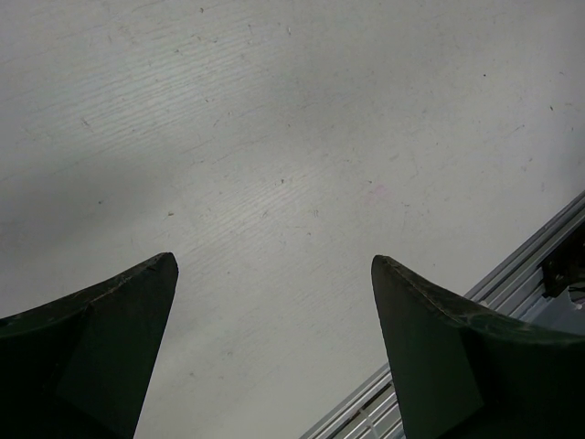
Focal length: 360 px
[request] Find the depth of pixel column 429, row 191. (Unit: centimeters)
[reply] About 38.8 cm
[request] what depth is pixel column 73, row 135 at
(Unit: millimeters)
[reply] About 230 mm
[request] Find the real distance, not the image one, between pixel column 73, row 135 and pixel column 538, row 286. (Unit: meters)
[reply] About 0.616 m
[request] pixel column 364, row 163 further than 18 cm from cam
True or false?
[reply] True
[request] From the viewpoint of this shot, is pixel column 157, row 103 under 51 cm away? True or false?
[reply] True
